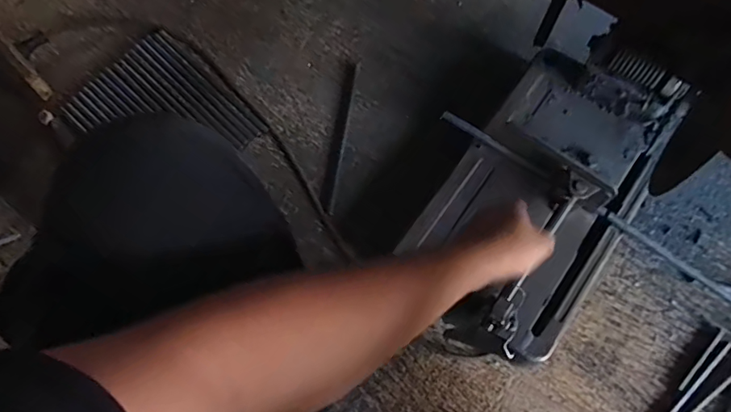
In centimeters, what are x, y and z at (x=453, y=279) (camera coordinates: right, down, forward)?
(6.9, 5.8, 38.6)

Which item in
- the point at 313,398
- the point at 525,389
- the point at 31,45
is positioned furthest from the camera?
the point at 31,45

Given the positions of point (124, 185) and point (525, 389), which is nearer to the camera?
point (124, 185)

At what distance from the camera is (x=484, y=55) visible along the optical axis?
0.972m

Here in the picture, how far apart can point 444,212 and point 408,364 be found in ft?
0.744

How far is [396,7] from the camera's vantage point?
0.928 m

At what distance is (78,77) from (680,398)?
3.540 ft

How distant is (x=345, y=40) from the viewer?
0.902 metres

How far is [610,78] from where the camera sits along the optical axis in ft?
2.415

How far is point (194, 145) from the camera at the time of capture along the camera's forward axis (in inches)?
14.70

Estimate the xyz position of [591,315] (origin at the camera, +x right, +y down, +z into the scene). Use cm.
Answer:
(33.8, 16.4, 73.5)

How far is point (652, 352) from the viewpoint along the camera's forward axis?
0.709 meters

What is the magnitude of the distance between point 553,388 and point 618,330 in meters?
0.133

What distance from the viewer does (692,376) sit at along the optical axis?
689 millimetres

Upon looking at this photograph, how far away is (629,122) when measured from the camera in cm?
76.5

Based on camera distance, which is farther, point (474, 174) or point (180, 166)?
point (474, 174)

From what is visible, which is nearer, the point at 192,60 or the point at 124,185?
the point at 124,185

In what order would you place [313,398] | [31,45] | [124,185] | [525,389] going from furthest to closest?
[31,45]
[525,389]
[124,185]
[313,398]

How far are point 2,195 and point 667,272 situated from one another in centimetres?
104.1

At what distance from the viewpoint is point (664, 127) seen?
2.420 feet

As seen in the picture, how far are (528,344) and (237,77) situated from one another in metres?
0.639

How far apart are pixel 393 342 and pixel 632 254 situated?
561 millimetres

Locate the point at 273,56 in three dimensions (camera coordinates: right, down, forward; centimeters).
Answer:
(-15.9, -25.9, 90.1)
